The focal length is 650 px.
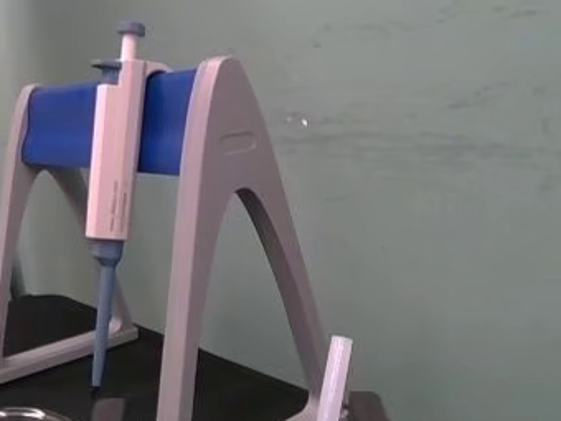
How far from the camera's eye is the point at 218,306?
1031 mm

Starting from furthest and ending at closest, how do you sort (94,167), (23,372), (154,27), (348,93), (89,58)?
1. (89,58)
2. (154,27)
3. (348,93)
4. (23,372)
5. (94,167)

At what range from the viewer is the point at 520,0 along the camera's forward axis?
625 mm

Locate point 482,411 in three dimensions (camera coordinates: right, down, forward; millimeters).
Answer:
(219, 221, 750)

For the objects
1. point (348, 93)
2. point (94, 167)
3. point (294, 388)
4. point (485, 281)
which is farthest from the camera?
point (348, 93)

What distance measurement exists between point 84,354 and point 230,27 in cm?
49.0

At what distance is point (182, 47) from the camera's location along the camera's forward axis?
971 millimetres

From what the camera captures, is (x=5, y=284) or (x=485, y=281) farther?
(x=485, y=281)

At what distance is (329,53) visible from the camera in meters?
0.79

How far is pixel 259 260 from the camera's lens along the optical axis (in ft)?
3.08

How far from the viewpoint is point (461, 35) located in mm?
672

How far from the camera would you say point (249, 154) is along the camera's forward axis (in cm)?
40.1

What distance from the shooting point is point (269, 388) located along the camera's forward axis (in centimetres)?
55.1

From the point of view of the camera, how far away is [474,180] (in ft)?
2.29

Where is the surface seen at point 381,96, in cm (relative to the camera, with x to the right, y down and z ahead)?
(11.3, -12.9, 75.3)

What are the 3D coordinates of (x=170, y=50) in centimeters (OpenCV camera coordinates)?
(-17.1, -24.9, 99.1)

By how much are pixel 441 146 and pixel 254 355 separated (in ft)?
1.48

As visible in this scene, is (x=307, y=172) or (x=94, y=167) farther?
(x=307, y=172)

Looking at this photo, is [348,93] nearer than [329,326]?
Yes

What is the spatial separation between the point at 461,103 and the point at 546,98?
0.278 ft

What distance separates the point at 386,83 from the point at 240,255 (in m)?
0.35

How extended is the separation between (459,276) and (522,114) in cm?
18.7

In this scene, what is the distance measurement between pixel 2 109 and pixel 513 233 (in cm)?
123.2
